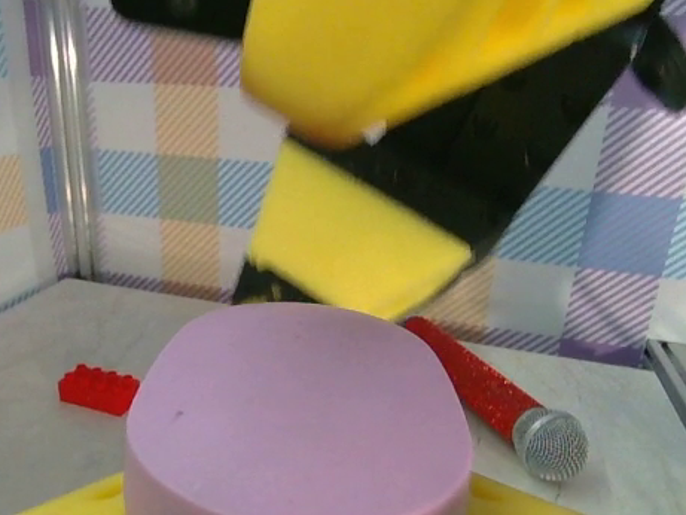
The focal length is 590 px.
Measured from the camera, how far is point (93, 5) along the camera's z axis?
0.713m

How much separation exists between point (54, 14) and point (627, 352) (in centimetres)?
79.5

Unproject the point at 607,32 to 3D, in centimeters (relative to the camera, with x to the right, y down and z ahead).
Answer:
(5.1, -4.4, 12.0)

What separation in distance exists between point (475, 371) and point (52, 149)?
0.602 m

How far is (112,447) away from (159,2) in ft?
1.237

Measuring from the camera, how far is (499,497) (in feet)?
0.240

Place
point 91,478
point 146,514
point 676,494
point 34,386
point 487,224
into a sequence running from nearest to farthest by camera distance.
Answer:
1. point 146,514
2. point 487,224
3. point 91,478
4. point 676,494
5. point 34,386

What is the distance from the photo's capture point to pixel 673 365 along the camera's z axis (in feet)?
2.128

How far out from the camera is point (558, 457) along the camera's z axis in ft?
1.408

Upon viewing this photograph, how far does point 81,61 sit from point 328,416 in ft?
2.610

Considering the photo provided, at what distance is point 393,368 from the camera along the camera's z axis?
0.073 m

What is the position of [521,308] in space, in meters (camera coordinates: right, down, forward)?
(0.211, 0.062, 0.716)

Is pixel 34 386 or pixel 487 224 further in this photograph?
pixel 34 386

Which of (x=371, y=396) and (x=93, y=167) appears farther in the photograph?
(x=93, y=167)

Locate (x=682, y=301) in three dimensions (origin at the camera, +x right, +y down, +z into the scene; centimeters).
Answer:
(37.3, 4.9, 67.6)

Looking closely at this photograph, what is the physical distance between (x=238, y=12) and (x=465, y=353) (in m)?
0.441

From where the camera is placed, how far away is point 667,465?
470 mm

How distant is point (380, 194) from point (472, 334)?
0.616m

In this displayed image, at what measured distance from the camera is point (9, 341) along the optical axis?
0.578m

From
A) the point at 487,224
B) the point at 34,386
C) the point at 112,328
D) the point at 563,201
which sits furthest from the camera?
the point at 563,201

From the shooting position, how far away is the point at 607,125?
641 millimetres

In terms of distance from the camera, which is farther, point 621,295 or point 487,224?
point 621,295

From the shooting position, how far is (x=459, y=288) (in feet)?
2.376
